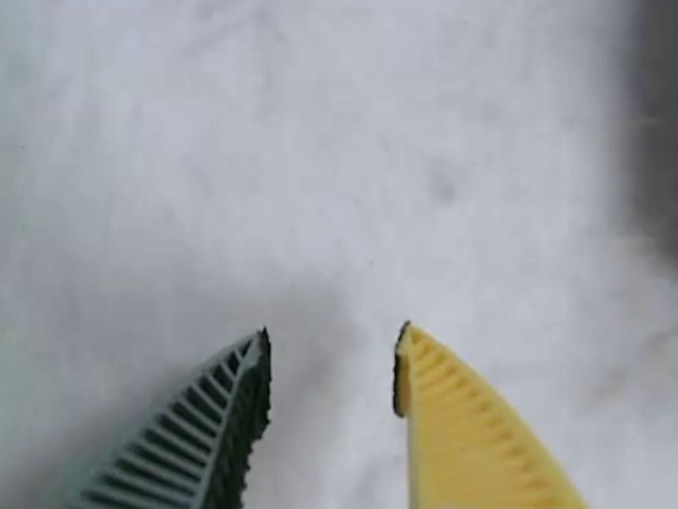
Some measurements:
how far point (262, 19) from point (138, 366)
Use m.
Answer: Approximately 0.097 meters.
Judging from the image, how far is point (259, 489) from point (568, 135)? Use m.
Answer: Approximately 0.121 meters.
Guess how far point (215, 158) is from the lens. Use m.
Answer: Approximately 0.154 meters.
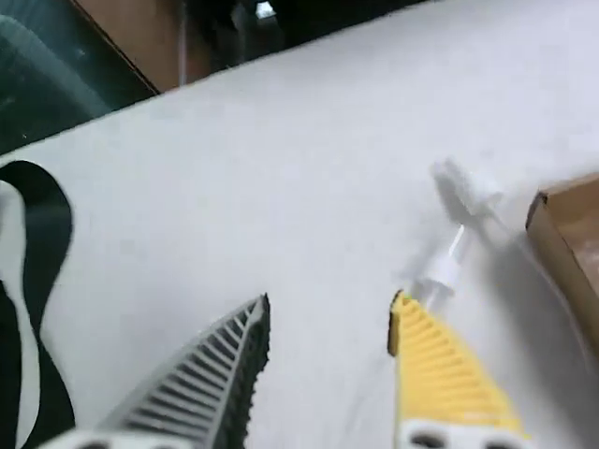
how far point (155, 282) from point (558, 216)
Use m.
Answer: Approximately 0.297 meters.
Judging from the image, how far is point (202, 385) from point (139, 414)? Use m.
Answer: Approximately 0.013 meters.
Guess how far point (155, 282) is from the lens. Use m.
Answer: Approximately 0.354 meters.
